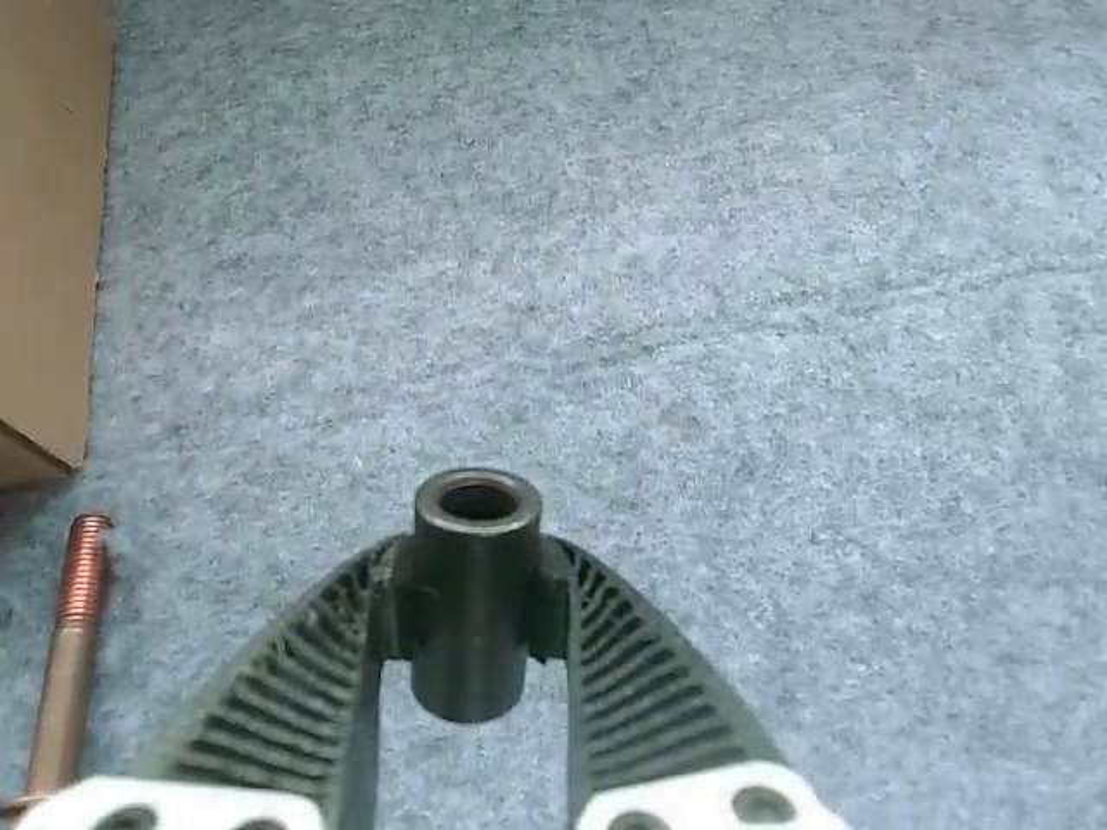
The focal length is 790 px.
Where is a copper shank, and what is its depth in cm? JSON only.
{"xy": [70, 666], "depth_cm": 17.9}
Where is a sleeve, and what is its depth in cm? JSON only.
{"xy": [473, 654], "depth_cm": 11.3}
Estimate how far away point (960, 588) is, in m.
0.182
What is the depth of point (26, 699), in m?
0.184
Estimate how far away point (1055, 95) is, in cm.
25.6
